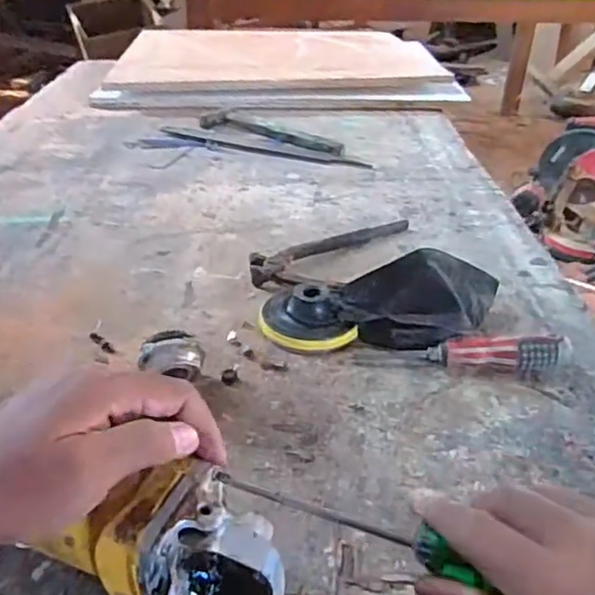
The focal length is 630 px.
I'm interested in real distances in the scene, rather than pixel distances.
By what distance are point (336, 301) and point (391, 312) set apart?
0.170 feet

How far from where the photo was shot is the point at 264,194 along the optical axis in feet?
2.723

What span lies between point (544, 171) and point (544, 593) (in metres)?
2.349

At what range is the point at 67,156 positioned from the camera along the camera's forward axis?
949mm

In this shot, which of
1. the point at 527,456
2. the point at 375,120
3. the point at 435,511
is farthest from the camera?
the point at 375,120

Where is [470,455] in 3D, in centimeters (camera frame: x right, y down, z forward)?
(12.1, 11.0, 43.6)

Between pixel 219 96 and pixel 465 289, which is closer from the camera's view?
pixel 465 289

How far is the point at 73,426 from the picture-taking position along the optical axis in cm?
29.2

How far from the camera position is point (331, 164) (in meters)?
0.933

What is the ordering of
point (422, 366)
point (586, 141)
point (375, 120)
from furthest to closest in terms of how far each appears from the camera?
point (586, 141), point (375, 120), point (422, 366)

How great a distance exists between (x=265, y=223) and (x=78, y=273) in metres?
0.227

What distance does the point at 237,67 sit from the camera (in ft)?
4.169

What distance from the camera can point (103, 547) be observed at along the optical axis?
31.1 centimetres

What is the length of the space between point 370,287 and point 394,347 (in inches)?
2.55

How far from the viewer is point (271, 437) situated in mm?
449

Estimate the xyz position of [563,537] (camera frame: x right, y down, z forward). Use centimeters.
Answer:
(10.8, 9.8, 25.5)

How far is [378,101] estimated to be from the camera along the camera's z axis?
4.102 ft

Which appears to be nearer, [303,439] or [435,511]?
[435,511]

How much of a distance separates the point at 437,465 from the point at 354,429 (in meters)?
0.065

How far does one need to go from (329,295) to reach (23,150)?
654 mm

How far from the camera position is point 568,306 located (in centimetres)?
60.5

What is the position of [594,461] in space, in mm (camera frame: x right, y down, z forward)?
(205, 113, 433)

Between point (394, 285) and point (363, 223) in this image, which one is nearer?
point (394, 285)
